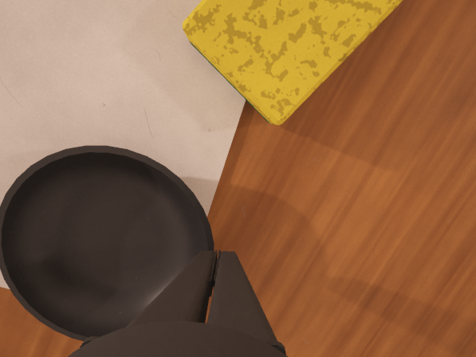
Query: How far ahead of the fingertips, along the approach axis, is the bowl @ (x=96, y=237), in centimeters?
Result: 1.9 centimeters
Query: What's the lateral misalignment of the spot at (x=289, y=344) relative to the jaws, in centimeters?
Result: right 4.0 centimeters
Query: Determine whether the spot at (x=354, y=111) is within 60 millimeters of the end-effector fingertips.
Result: no
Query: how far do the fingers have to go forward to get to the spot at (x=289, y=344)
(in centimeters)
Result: 2.9 centimeters
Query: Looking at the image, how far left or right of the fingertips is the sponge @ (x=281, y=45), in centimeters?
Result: right 2.7 centimeters
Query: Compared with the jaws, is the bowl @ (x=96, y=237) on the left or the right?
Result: left
